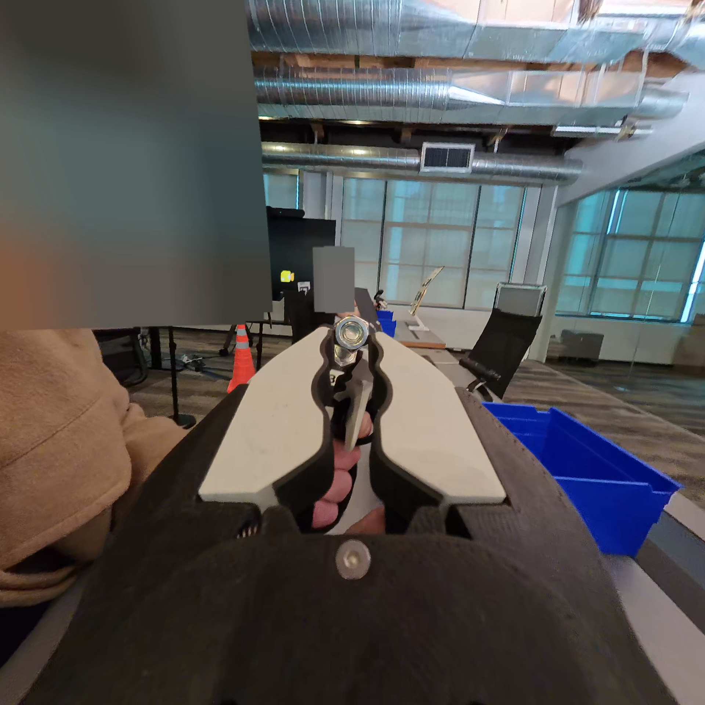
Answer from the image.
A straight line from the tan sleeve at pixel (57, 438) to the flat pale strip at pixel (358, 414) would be 0.23 meters long.
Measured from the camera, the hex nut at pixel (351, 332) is 0.15 meters away.
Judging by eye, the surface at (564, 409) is 2.88 meters from the camera.
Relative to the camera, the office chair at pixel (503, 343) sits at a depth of 1.28 meters.
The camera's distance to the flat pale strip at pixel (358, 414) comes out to 0.19 meters.
